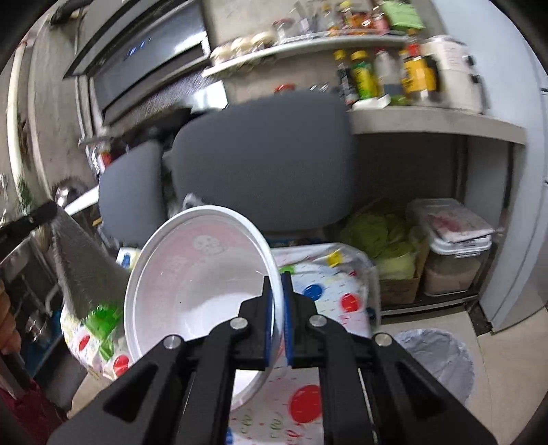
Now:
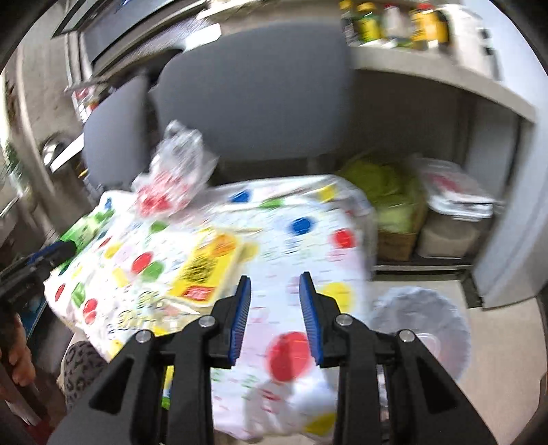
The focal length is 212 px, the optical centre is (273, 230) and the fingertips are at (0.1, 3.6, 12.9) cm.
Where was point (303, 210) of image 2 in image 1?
[314, 276]
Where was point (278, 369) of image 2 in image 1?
[299, 414]
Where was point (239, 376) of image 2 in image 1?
[267, 420]
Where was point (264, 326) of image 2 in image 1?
[285, 382]
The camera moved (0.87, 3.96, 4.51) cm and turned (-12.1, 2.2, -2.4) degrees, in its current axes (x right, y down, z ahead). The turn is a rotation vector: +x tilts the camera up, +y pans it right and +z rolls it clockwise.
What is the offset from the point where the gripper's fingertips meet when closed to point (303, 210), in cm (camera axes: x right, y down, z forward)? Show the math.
In image 1: (314, 276)
Lens distortion: too large to triangulate
Depth ≈ 35.8 cm
Right of the camera ≈ 5.2 cm
Down from the camera ≈ -3.6 cm
From the fingertips = (right, down, depth) − fingertips = (5.2, -3.6, 35.8) − (0.1, 3.6, 12.9) = (5.1, -7.2, 22.9) cm
Between the fingers? no
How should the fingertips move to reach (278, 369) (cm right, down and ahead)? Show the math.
In image 1: (299, 414)
Lens distortion: too large to triangulate
Depth ≈ 15.8 cm
Right of the camera ≈ 0.5 cm
Down from the camera ≈ 12.3 cm
From the fingertips = (right, down, depth) − fingertips = (0.5, 12.3, 15.8) − (0.1, 3.6, 12.9) = (0.4, 8.7, 2.9) cm
Between the fingers? no
